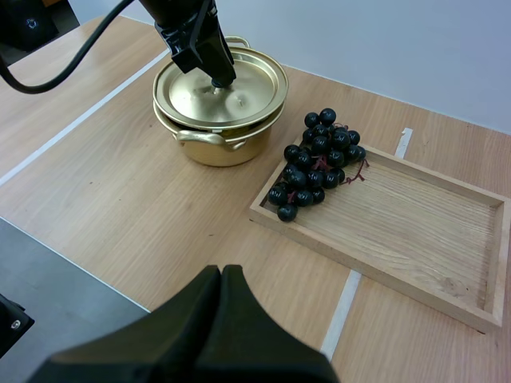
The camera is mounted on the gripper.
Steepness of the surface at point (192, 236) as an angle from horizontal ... 0°
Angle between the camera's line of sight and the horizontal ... 54°
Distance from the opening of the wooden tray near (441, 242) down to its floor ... 1.5 cm
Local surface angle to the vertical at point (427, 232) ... 90°
